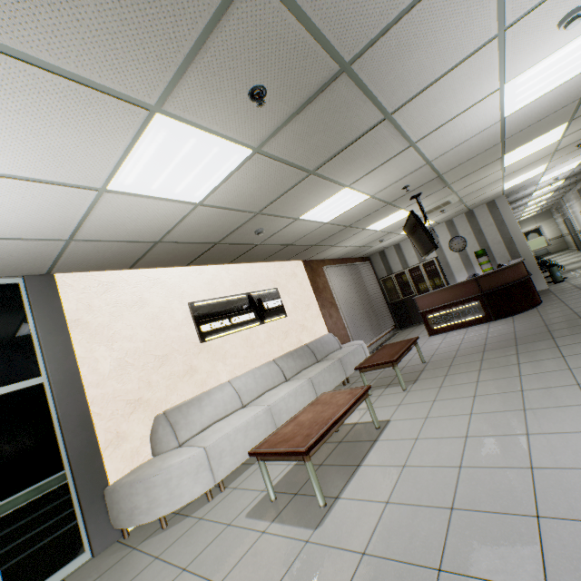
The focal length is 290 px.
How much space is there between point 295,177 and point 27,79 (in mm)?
2490

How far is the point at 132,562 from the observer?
2814 millimetres

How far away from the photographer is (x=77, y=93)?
5.51 ft

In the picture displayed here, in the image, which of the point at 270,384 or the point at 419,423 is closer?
the point at 419,423

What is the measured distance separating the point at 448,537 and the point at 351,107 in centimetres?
339

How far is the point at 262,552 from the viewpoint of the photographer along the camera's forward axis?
2.33 metres

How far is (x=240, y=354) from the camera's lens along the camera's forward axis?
18.3ft

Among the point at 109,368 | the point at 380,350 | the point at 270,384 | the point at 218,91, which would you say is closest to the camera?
the point at 218,91

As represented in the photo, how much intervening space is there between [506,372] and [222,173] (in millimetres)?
4498

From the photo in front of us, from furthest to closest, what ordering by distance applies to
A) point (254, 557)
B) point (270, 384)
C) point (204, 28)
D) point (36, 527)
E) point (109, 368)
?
point (270, 384), point (109, 368), point (36, 527), point (254, 557), point (204, 28)

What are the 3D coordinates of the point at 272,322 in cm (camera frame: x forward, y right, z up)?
(659, -40, -73)

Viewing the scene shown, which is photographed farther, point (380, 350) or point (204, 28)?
point (380, 350)

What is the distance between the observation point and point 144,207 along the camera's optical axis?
3031 millimetres

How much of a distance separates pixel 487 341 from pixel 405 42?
559cm

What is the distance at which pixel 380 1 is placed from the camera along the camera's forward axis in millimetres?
1784

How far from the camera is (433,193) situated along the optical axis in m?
6.43

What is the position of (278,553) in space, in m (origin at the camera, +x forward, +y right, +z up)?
(2.26, -0.10, -2.04)

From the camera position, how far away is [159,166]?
98.9 inches

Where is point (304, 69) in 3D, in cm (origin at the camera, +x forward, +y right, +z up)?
(207, 10, 157)

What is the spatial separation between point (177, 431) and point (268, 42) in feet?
14.2

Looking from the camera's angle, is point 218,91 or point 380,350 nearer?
point 218,91

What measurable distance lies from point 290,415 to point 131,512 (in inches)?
94.3

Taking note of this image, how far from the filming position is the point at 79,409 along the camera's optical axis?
348cm
